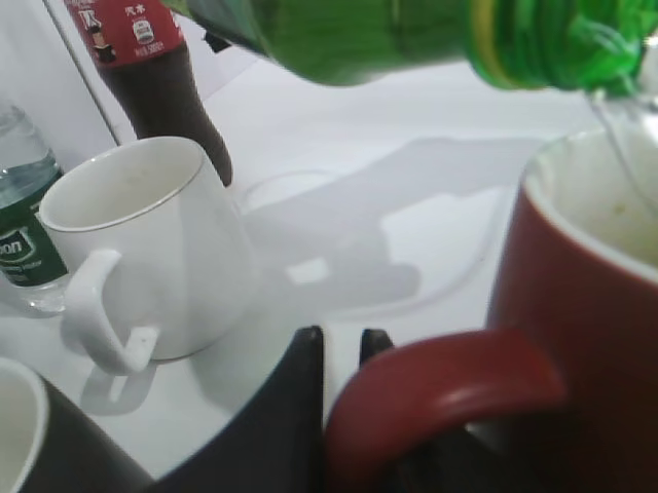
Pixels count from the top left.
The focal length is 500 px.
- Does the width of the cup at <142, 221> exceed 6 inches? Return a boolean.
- False
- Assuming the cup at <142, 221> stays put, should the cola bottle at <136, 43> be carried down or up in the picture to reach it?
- Down.
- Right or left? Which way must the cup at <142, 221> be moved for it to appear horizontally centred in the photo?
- Right.
